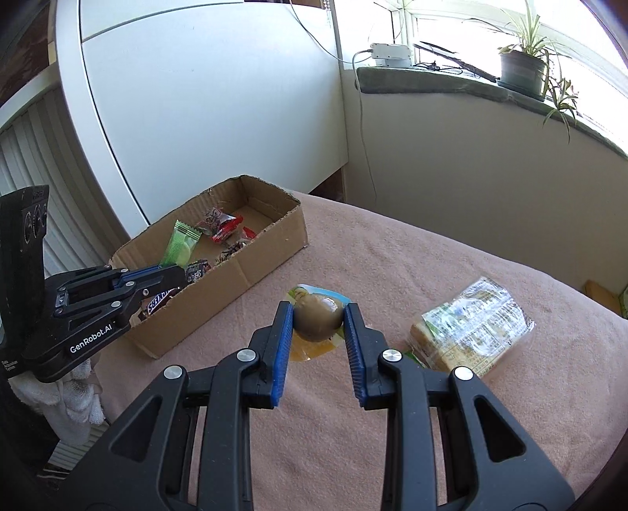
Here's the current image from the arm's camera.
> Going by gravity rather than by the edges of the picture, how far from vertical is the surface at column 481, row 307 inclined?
approximately 80 deg
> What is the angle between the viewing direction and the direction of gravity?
approximately 45 deg
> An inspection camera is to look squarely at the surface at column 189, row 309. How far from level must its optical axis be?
approximately 7 deg
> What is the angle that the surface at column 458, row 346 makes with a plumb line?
approximately 76 deg
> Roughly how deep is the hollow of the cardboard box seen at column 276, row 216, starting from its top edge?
approximately 5.6 centimeters
